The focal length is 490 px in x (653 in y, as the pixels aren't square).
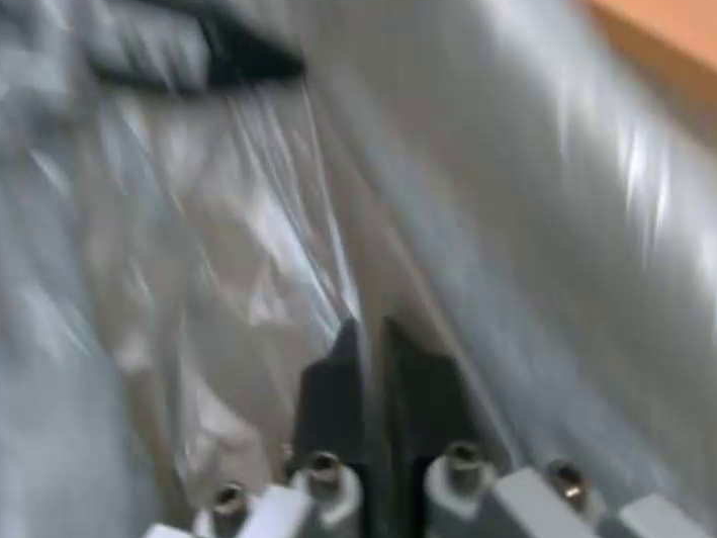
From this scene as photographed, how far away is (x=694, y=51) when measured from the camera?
25.9cm

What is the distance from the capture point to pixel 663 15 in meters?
0.28

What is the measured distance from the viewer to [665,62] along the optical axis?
26.9 cm

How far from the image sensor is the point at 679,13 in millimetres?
288
